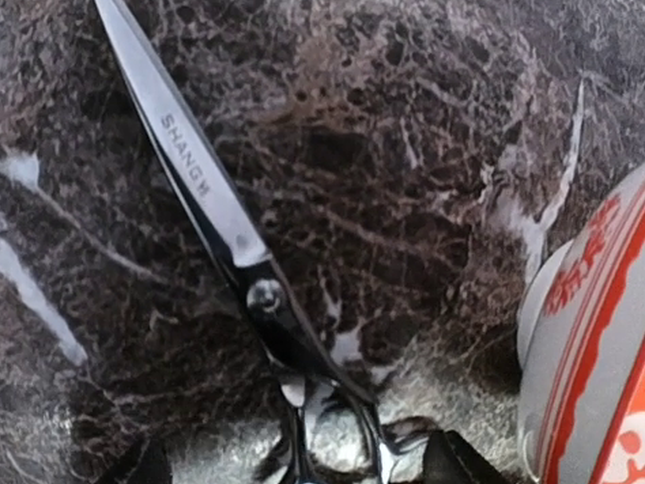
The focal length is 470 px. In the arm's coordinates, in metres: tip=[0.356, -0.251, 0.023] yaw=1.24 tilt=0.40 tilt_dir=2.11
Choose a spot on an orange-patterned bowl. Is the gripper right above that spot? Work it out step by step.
Orange-patterned bowl: pixel (627, 329)
Spot straight below the gripper: (288, 437)
Gap right in the picture ≈ 0.032 m
Gap up in the picture ≈ 0.043 m
Picture right, in the arm's axes = (cos(yaw), sin(yaw)) = (cos(1.24), sin(1.24)) = (0.325, 0.946)
Picture up, in the arm's axes = (-sin(yaw), cos(yaw)) = (-0.946, 0.325)
Move = gap right × picture right + gap up × picture up = 0.032 × (0.325, 0.946) + 0.043 × (-0.946, 0.325) = (-0.030, 0.044) m
Goal = tip + move = (0.356, -0.251) + (-0.030, 0.044) = (0.326, -0.207) m
Distance to move = √((-0.030)² + 0.044²) = 0.053 m
Lined up (within 0.02 m)? 0.053 ≥ 0.02, so no
